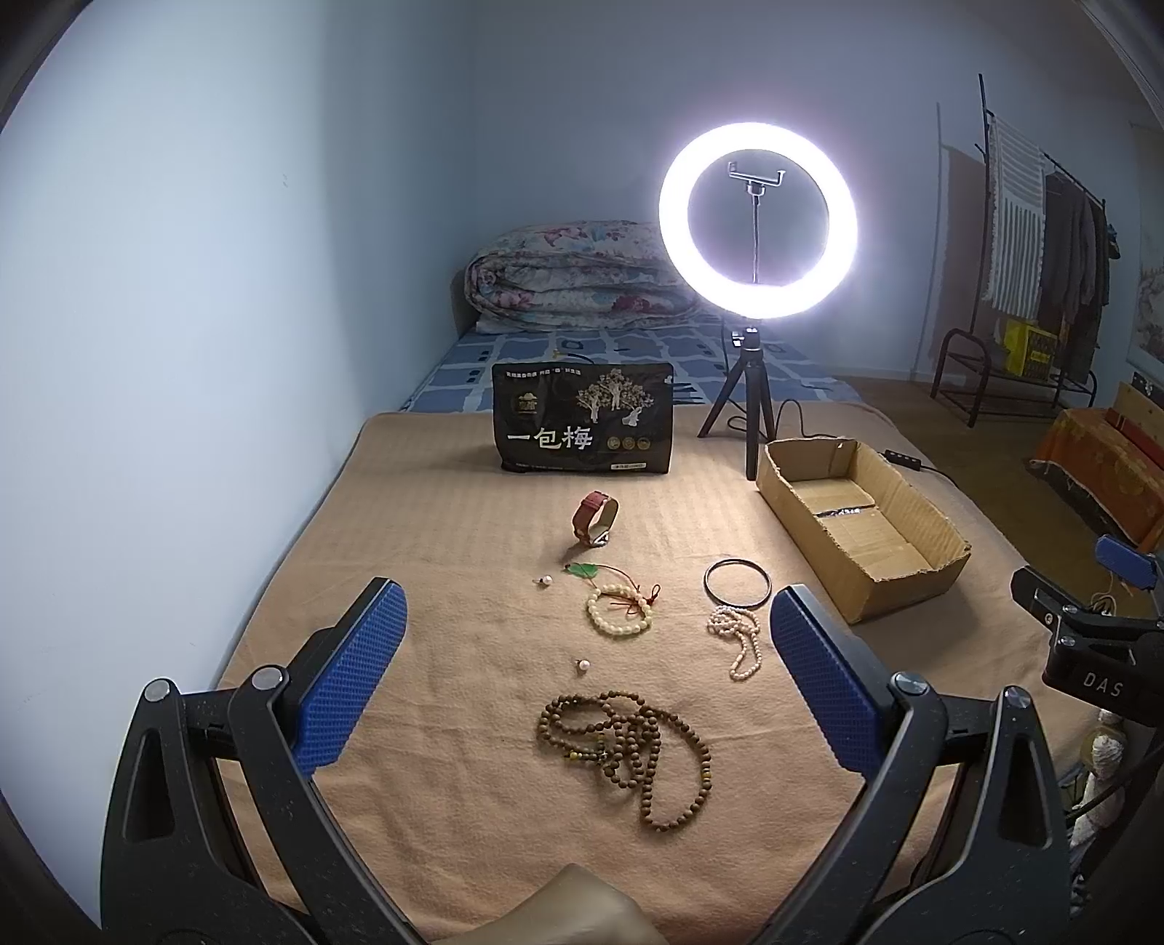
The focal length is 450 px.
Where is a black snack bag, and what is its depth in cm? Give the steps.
Location: (567, 418)
Endpoints: (493, 416), (672, 417)
Apparent span = √((672 - 493)² + (417 - 416)²) = 179 px
Actual span ≈ 23.6 cm
Depth = focal length × actual span / apparent span = 450 × 23.6 / 179 = 59.3 cm
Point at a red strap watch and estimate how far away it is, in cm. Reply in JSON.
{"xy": [596, 507], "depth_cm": 46.1}
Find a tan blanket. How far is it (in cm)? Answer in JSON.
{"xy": [446, 792], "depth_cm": 24.4}
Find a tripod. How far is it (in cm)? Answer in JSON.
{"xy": [749, 366], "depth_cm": 58.1}
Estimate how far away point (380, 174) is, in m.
0.671
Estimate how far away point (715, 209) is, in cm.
48.6
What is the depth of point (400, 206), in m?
0.792
